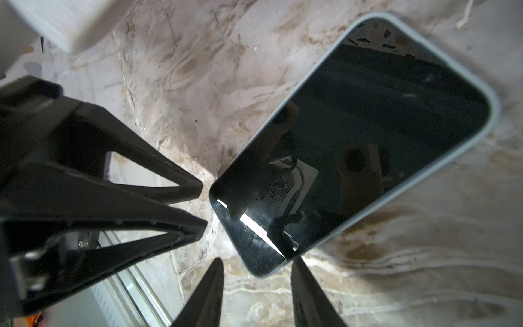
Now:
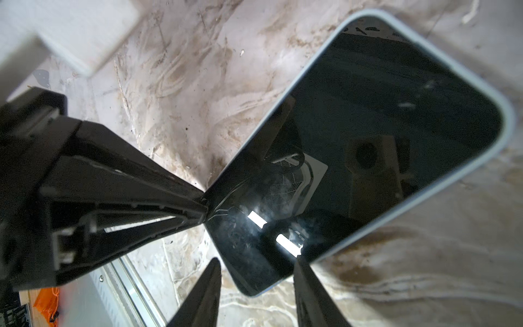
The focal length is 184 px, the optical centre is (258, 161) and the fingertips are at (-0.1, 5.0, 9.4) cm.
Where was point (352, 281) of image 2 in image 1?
[358, 258]
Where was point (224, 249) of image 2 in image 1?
[235, 234]
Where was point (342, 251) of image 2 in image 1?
[349, 231]
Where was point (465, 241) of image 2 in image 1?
[458, 215]
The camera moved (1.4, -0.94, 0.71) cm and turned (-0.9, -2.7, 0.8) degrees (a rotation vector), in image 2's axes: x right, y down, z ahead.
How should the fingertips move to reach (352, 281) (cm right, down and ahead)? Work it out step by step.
Match in image 1: (358, 258)
Lens distortion: small
With the camera's turn undone = (358, 258) rotated by (0.9, 2.7, -0.8) degrees = (370, 255)
Shift in y = 255 - 281 = -26 px
Pixels from centre = 255 - 161 = 94 px
Depth = (focal length * move down - pixels from centre * move ahead) / shift = (184 * (-0.94) - 94 * 0.71) / (-26) = (-172.96 - 66.74) / (-26) = -239.7 / (-26) = 9.2 cm
Right of the camera ≈ 4.7 cm
Down from the camera ≈ 5.6 cm
From the fingertips = (right, down, depth) - fingertips = (4.7, 5.6, 9.2) - (-0.1, 5.0, 9.4) = (4.8, 0.6, -0.2) cm
Between the fingers? maybe
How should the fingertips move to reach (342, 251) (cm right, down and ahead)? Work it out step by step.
Match in image 1: (349, 231)
Lens distortion: small
With the camera's turn undone = (349, 231) rotated by (0.9, 2.7, -0.8) degrees = (360, 228)
Shift in y = 228 - 251 = -23 px
Pixels from centre = 228 - 161 = 67 px
Depth = (focal length * move down - pixels from centre * move ahead) / shift = (184 * (-0.94) - 67 * 0.71) / (-23) = (-172.96 - 47.57) / (-23) = -220.53 / (-23) = 9.6 cm
Right of the camera ≈ 4.4 cm
Down from the camera ≈ 4.4 cm
From the fingertips = (right, down, depth) - fingertips = (4.4, 4.4, 9.6) - (-0.1, 5.0, 9.4) = (4.5, -0.6, 0.2) cm
Between the fingers? maybe
